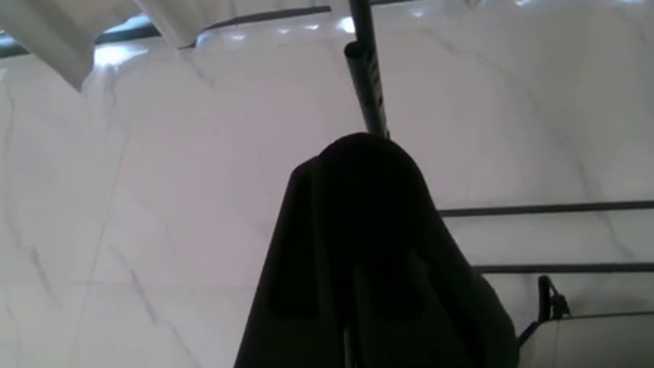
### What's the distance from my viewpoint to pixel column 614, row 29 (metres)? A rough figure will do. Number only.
1.31

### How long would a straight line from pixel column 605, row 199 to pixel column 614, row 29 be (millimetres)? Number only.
490

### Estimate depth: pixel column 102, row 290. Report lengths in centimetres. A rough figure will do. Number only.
128

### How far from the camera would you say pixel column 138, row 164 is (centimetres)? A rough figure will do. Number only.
142

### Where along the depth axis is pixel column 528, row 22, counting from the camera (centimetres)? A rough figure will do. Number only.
137

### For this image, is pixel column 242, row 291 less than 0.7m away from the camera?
No

